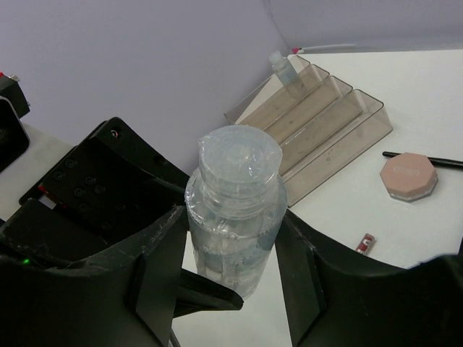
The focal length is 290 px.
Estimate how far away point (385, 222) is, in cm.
39.9
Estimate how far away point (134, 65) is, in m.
0.645
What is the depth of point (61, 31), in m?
0.555
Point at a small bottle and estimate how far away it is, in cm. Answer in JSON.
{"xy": [235, 193], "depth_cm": 9.2}
